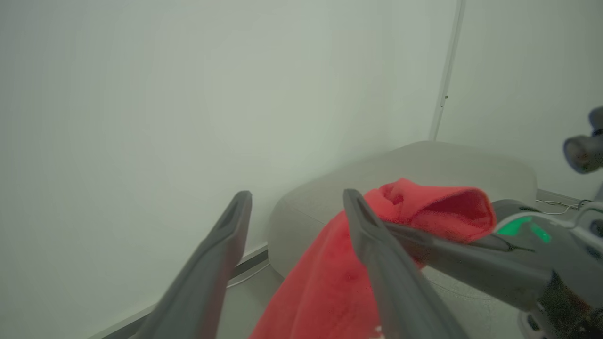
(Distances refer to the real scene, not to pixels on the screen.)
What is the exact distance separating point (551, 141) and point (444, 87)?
52.8 centimetres

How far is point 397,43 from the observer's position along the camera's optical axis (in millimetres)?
1010

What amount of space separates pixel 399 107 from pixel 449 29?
413 mm

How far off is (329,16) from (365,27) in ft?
0.635

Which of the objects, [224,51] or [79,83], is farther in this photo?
[224,51]

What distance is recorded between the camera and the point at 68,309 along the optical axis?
0.480 m

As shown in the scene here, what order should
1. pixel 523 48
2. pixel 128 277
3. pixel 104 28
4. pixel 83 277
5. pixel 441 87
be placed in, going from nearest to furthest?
pixel 104 28
pixel 83 277
pixel 128 277
pixel 523 48
pixel 441 87

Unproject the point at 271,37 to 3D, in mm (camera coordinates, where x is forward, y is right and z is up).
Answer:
(622, -88, 388)

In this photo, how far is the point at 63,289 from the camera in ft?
1.523

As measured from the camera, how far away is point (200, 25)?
500 millimetres

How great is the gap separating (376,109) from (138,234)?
3.401ft

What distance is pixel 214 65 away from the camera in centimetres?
55.1

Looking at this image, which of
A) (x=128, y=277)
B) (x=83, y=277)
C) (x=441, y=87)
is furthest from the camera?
(x=441, y=87)

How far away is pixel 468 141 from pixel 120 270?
1.520 meters

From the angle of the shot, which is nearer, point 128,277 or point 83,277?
point 83,277

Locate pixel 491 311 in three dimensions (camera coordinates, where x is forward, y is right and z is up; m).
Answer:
(0.340, 0.291, -0.207)

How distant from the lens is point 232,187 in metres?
0.696

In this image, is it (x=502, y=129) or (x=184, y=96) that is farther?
(x=502, y=129)

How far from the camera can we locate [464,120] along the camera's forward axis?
1176mm

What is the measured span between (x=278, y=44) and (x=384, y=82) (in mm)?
600

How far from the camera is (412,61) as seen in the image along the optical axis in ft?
3.660

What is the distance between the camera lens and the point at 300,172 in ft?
2.924

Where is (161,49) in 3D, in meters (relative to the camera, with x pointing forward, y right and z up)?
(0.467, -0.297, 0.271)
